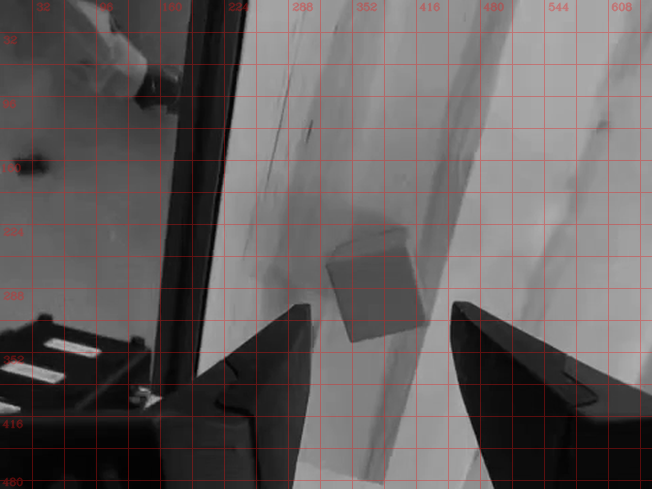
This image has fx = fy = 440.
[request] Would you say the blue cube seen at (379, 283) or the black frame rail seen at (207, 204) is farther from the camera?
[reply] The black frame rail is further.
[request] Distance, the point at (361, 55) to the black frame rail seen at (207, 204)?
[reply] The distance is about 8.7 cm.
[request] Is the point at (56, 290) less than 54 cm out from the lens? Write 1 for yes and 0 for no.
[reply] 0
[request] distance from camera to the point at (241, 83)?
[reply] I'd say 17.5 cm.
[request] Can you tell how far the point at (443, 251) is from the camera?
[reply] The point at (443, 251) sits about 17.7 cm away.
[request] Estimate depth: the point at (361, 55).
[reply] 16.5 cm.
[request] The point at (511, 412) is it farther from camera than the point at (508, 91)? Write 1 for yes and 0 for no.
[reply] 0
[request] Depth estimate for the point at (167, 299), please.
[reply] 20.4 cm, roughly.
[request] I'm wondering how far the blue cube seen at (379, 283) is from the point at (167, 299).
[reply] Looks like 10.5 cm.
